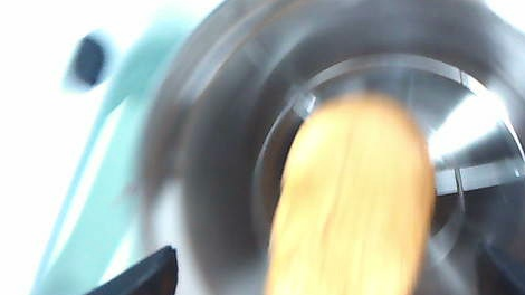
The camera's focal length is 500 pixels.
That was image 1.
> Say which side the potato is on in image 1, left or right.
right
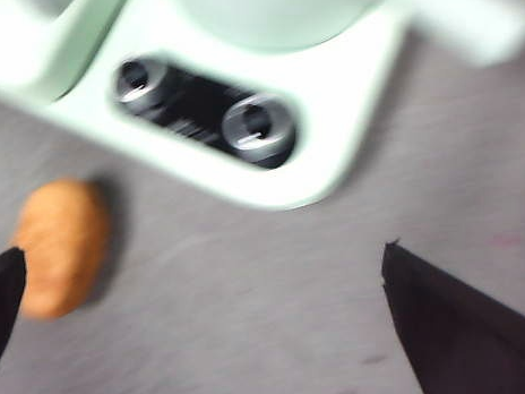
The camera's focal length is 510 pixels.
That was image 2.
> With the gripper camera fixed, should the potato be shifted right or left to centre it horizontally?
right
